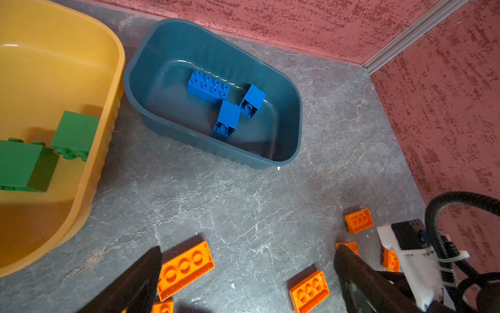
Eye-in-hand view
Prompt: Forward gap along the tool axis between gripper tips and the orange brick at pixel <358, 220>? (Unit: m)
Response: 0.19 meters

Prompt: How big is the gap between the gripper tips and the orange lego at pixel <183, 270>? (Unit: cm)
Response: 16 centimeters

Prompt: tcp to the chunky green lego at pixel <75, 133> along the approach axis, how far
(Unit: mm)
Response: 117 millimeters

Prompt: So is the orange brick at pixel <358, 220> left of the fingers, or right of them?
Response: right

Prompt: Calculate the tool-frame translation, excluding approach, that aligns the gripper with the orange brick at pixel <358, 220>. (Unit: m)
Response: 0.22 meters right, 0.17 meters down

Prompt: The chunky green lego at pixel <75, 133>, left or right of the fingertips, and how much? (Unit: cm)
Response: 18 centimeters left

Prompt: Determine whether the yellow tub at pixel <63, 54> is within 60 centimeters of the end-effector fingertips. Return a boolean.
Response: true

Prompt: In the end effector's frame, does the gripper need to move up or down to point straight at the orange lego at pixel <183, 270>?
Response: down

